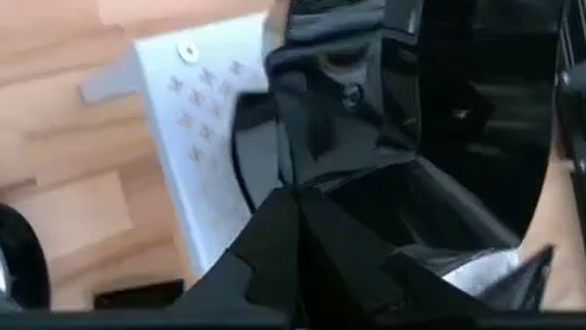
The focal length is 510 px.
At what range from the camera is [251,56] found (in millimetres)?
239

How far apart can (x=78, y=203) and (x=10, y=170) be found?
0.154 ft

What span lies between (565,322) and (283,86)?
9.5 centimetres

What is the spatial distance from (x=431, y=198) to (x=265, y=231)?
68 mm

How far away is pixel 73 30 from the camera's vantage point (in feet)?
1.033

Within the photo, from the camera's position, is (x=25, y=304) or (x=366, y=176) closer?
(x=366, y=176)

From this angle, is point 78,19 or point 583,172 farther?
point 583,172

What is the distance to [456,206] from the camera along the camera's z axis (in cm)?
13.9

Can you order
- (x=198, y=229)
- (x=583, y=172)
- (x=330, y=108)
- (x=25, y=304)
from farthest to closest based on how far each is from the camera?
(x=583, y=172), (x=25, y=304), (x=198, y=229), (x=330, y=108)

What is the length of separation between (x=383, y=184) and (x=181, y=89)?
12.0cm

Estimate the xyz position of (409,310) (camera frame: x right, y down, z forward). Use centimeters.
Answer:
(1.3, 1.7, 6.2)

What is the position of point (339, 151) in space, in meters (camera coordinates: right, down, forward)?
(0.011, -0.004, 0.130)

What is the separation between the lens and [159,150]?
222 millimetres

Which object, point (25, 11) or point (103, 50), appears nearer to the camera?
point (25, 11)

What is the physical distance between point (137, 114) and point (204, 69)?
0.135m

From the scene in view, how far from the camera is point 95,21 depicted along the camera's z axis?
32.3 centimetres

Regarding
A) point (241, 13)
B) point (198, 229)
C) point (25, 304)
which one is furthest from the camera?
point (241, 13)

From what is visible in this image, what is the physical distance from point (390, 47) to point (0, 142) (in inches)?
10.33

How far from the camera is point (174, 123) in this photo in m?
0.219

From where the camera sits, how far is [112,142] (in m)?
0.333

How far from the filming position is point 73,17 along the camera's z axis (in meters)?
0.315

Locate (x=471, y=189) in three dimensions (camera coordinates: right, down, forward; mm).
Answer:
(47, 6, 139)

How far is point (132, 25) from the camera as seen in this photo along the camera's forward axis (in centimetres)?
33.7
